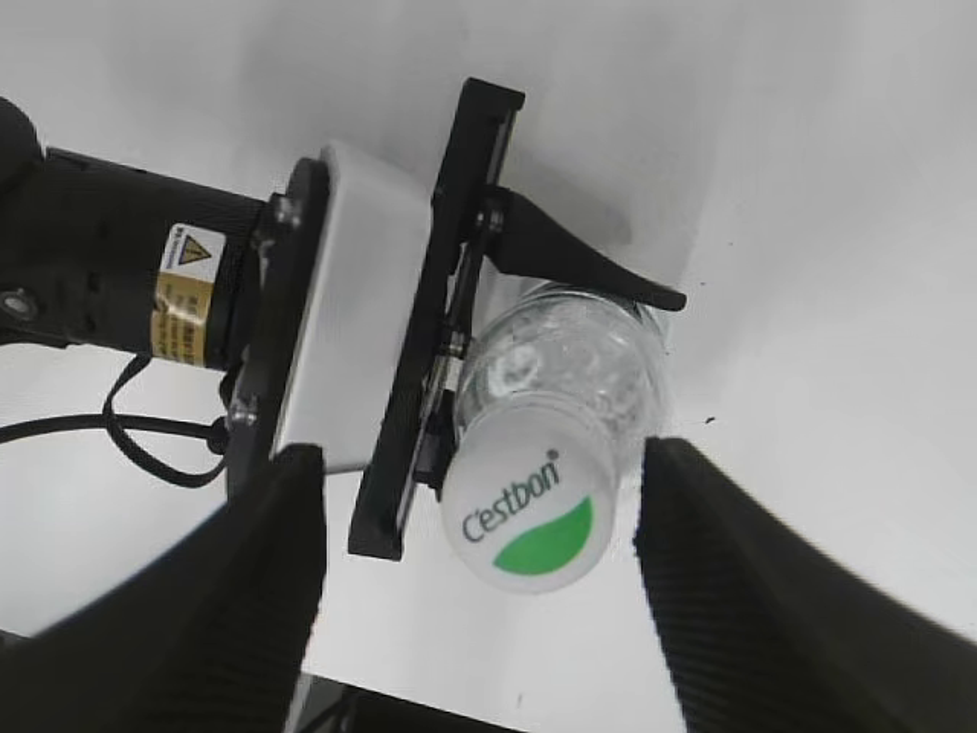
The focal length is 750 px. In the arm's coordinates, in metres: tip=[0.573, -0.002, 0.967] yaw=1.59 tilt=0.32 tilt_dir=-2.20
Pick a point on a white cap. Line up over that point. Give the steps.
White cap: pixel (530, 481)
Where the gripper would land: (497, 473)
Offset right in the image ≈ 0.005 m
Offset up in the image ≈ -0.001 m
Image right, in the arm's axes = (cos(yaw), sin(yaw)) = (cos(1.59), sin(1.59)) = (-0.019, 1.000)
Image up, in the arm's axes = (-sin(yaw), cos(yaw)) = (-1.000, -0.019)
Move = offset right · image right + offset up · image up = 0.005 · (-0.019, 1.000) + (-0.001) · (-1.000, -0.019) = (0.001, 0.005) m
Goal = tip + move = (0.573, -0.002) + (0.001, 0.005) = (0.574, 0.003) m
Distance to move = √(0.001² + 0.005²) = 0.005 m
Lined up before the move (within 0.02 m)? 0.005 < 0.02, so yes
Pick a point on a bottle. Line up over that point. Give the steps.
Bottle: pixel (557, 400)
Where the gripper would land: (497, 473)
Offset right in the image ≈ 0.008 m
Offset up in the image ≈ 0.009 m
Image right, in the arm's axes = (cos(yaw), sin(yaw)) = (cos(1.59), sin(1.59)) = (-0.019, 1.000)
Image up, in the arm's axes = (-sin(yaw), cos(yaw)) = (-1.000, -0.019)
Move = offset right · image right + offset up · image up = 0.008 · (-0.019, 1.000) + 0.009 · (-1.000, -0.019) = (-0.009, 0.008) m
Goal = tip + move = (0.573, -0.002) + (-0.009, 0.008) = (0.564, 0.006) m
Distance to move = √((-0.009)² + 0.008²) = 0.012 m
Lined up before the move (within 0.02 m)? 0.012 < 0.02, so yes
